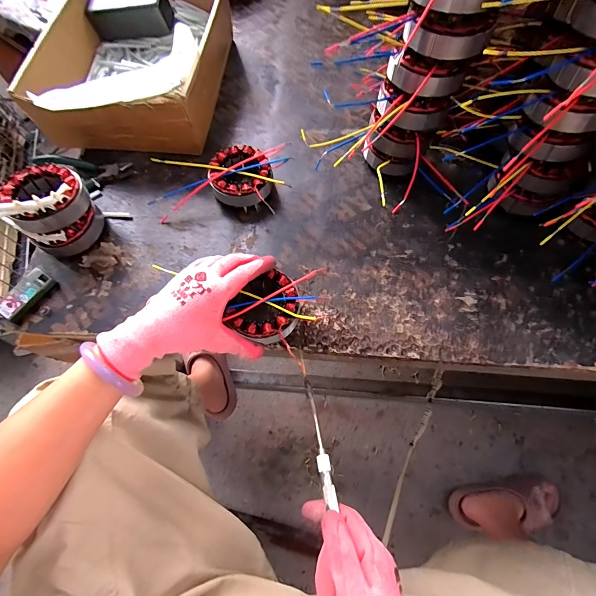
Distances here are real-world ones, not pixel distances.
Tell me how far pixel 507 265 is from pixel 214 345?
37.3 centimetres

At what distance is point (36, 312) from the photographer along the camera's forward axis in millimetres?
400

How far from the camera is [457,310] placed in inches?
15.46

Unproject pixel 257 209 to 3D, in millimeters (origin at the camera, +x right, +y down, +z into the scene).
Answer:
(-57, -124, 461)

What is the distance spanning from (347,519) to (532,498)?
0.672 meters

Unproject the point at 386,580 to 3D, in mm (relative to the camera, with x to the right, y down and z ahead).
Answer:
(67, 214, 247)

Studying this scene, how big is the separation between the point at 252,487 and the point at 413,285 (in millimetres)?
678

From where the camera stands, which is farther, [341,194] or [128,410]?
[341,194]

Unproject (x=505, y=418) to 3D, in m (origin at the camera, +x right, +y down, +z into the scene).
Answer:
(0.531, 0.307, 0.837)

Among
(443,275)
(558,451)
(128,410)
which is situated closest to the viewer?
(128,410)

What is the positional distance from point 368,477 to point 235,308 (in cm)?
66.0

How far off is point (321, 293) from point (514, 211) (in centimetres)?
28.1

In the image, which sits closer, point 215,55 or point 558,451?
point 215,55

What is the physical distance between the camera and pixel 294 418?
87.1 cm

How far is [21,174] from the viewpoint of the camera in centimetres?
38.9

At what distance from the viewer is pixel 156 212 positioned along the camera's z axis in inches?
17.94

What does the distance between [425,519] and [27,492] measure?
798 millimetres

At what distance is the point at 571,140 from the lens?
348 mm

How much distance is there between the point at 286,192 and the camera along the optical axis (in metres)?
0.468

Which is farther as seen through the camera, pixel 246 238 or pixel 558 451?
pixel 558 451

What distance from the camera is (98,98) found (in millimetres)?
383

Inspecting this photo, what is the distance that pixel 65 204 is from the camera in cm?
37.7

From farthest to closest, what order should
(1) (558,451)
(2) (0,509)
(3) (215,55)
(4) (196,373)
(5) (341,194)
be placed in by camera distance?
(1) (558,451)
(4) (196,373)
(3) (215,55)
(5) (341,194)
(2) (0,509)
